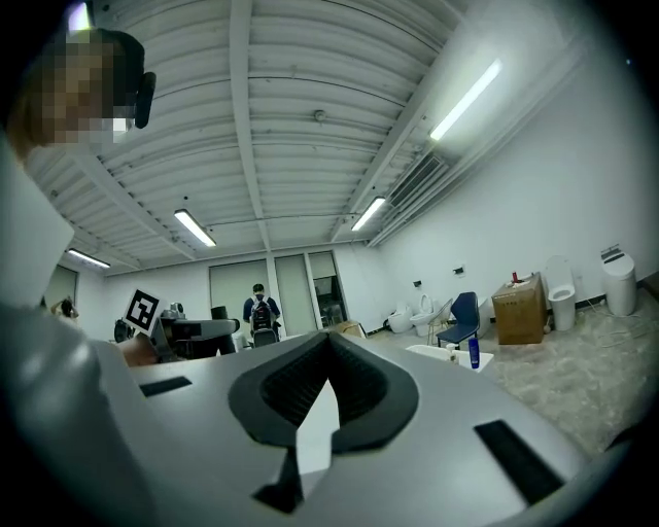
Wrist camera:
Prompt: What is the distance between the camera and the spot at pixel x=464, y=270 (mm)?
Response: Looks like 2359 millimetres.

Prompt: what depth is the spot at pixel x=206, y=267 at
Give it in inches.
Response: That's 129 inches.

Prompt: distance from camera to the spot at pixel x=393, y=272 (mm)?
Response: The camera is 4271 millimetres from the spot at pixel x=393, y=272.

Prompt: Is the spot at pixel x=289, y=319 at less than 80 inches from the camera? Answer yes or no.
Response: No

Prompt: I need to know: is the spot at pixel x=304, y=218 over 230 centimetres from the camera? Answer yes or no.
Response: Yes

